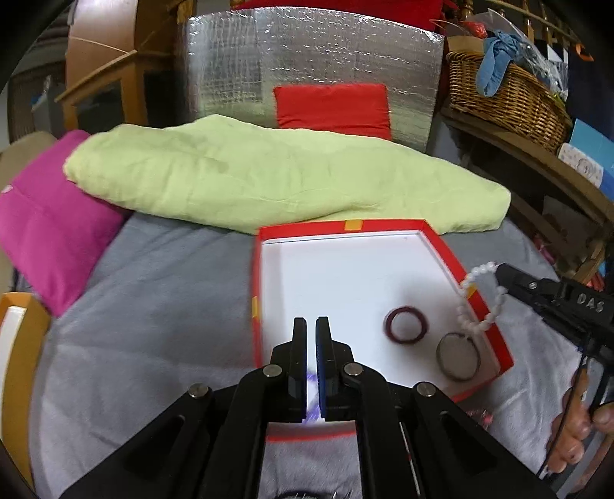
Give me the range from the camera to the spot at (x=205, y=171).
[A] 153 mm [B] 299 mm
B
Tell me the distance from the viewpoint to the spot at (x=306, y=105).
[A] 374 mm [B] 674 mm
B
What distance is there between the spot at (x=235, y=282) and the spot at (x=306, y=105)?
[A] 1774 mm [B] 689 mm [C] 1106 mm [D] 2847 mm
B
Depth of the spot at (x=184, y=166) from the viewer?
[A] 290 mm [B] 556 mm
A
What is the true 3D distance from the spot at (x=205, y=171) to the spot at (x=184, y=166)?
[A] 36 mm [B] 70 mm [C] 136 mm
A
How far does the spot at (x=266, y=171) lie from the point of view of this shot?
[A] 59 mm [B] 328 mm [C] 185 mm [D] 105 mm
B
